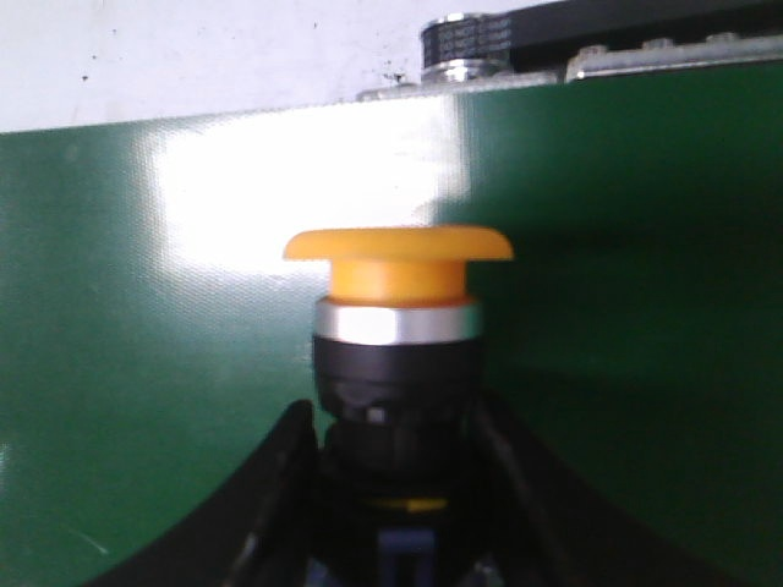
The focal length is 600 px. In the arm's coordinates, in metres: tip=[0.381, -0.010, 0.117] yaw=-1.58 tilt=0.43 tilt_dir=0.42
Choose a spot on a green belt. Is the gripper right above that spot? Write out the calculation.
Green belt: pixel (147, 329)
Where the gripper would land: (402, 444)
Offset right in the image ~ -0.077 m
Offset up in the image ~ 0.021 m
Image right, in the arm's axes = (cos(yaw), sin(yaw)) = (cos(-1.58), sin(-1.58)) = (-0.009, -1.000)
Image up, in the arm's axes = (-sin(yaw), cos(yaw)) = (1.000, -0.009)
Move = offset right * image right + offset up * image up = -0.077 * (-0.009, -1.000) + 0.021 * (1.000, -0.009) = (0.022, 0.077) m
Goal = tip + move = (0.381, -0.010) + (0.022, 0.077) = (0.403, 0.067) m
Length of the move = sqrt(0.022**2 + 0.077**2) = 0.080 m
Lined up (within 0.02 m)? 0.080 >= 0.02, so no
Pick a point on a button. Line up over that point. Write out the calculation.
Button: pixel (398, 319)
Where the gripper would land: (402, 444)
Offset right in the image ~ 0.005 m
Offset up in the image ~ 0.025 m
Image right, in the arm's axes = (cos(yaw), sin(yaw)) = (cos(-1.58), sin(-1.58)) = (-0.009, -1.000)
Image up, in the arm's axes = (-sin(yaw), cos(yaw)) = (1.000, -0.009)
Move = offset right * image right + offset up * image up = 0.005 * (-0.009, -1.000) + 0.025 * (1.000, -0.009) = (0.025, -0.005) m
Goal = tip + move = (0.381, -0.010) + (0.025, -0.005) = (0.406, -0.015) m
Length of the move = sqrt(0.025**2 + (-0.005)**2) = 0.025 m
Lined up before moving (within 0.02 m)? 0.025 >= 0.02, so no
